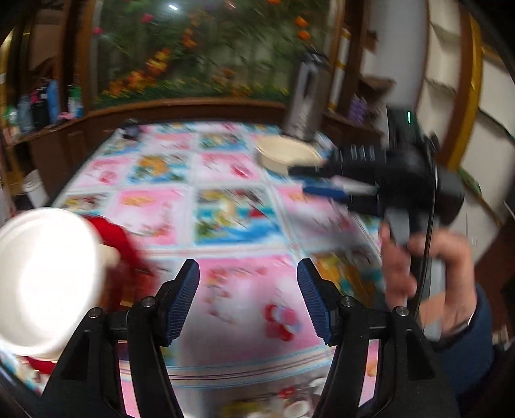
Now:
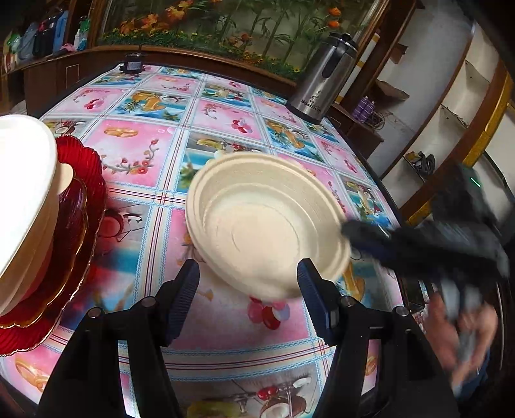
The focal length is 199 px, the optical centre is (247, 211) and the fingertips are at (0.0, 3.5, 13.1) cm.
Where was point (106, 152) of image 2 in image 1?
[129, 221]
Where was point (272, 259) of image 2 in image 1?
[283, 280]
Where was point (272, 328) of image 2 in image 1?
[287, 340]
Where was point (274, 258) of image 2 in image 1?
[284, 278]
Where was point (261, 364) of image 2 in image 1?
[281, 369]
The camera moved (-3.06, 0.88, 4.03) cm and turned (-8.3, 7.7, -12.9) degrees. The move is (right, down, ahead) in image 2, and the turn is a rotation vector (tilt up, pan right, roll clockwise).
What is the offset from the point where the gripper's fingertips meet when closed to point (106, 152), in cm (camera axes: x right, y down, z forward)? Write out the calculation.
Match in image 1: (129, 221)
Lens distortion: too large to triangulate
Depth ≈ 19.2 cm
Right of the camera ≈ -17.5 cm
Down from the camera ≈ -7.3 cm
From the fingertips = (right, down, depth) − fingertips = (-17.5, -7.3, 19.2) − (0.0, 3.5, 13.1) = (-17.5, -10.8, 6.1) cm
Between the fingers? no
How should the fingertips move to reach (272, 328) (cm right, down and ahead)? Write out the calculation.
Match in image 1: (287, 340)
Lens distortion: noticeable, but triangulation still works here
With the camera's turn undone = (287, 340) rotated by (8.3, -7.7, 12.9) degrees = (234, 304)
Parallax in x = 234 − 272 = -38 px
Pixels from centre = 234 − 247 = -13 px
Depth = (focal length × move right − pixels from centre × move ahead) / parallax = (199 × (-3.06) − (-13) × 4.03) / (-38) = (-608.94 − (-52.39)) / (-38) = -556.55 / (-38) = 14.6 cm
Right of the camera ≈ 2.1 cm
Down from the camera ≈ 9.9 cm
From the fingertips = (right, down, depth) − fingertips = (2.1, 9.9, 14.6) − (0.0, 3.5, 13.1) = (2.1, 6.4, 1.5) cm
Between the fingers? no
